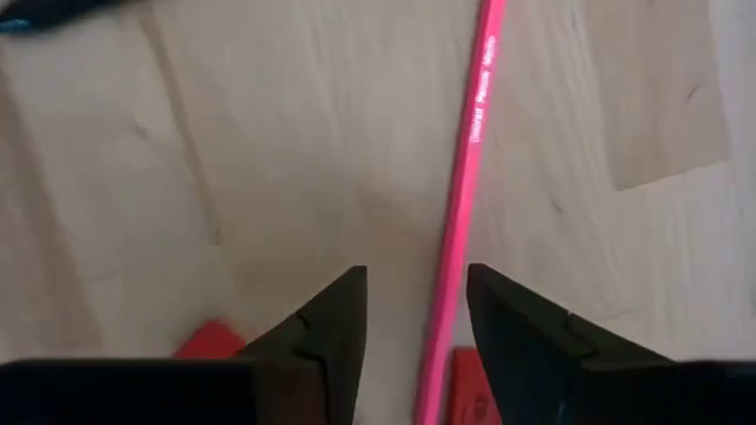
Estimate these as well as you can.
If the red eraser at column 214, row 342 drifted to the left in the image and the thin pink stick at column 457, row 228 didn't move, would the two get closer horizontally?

no

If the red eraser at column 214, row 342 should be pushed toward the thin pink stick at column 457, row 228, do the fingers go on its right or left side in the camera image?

left

